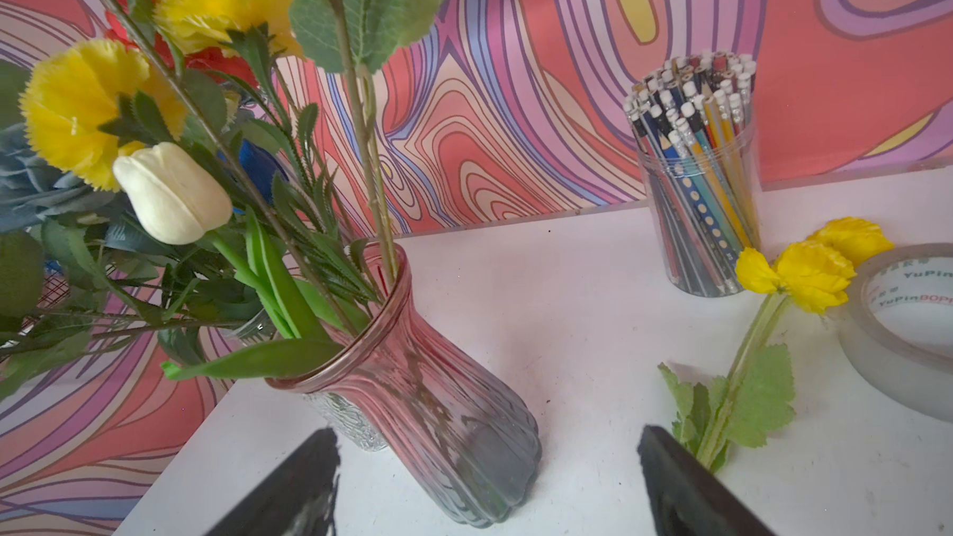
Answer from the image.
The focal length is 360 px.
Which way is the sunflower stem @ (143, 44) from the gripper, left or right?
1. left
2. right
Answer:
1
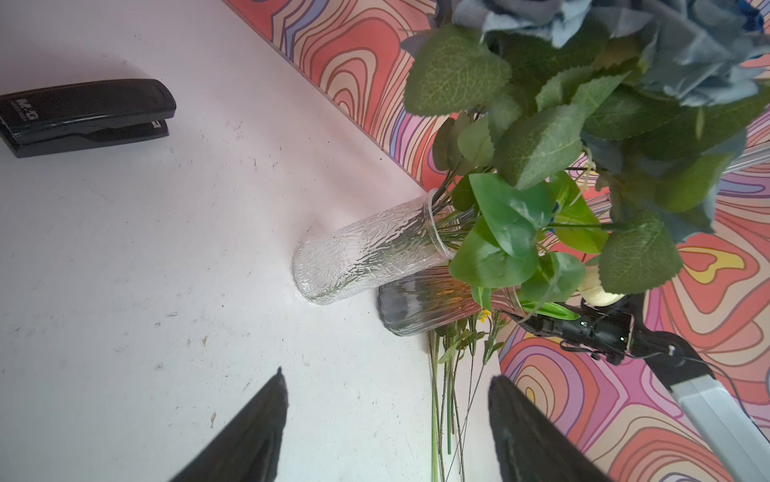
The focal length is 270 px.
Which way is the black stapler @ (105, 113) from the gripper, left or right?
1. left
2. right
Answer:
1
